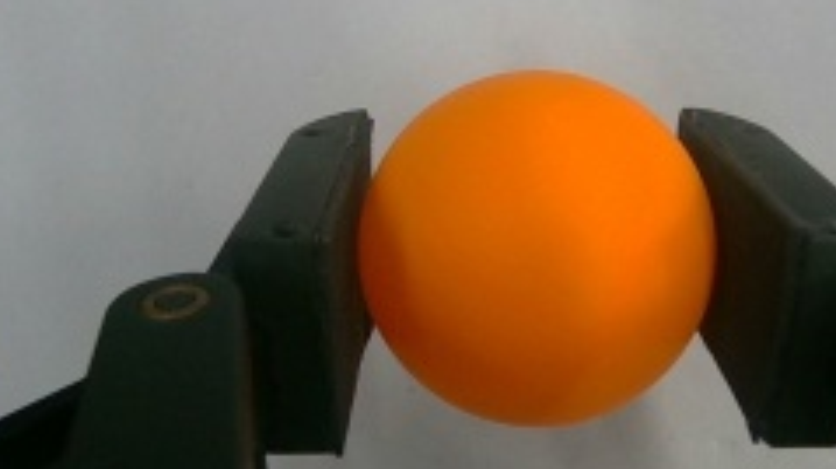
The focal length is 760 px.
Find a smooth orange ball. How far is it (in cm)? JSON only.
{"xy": [536, 225], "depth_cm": 8.4}
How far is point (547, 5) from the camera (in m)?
0.153
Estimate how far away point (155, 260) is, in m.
0.148
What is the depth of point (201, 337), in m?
0.068
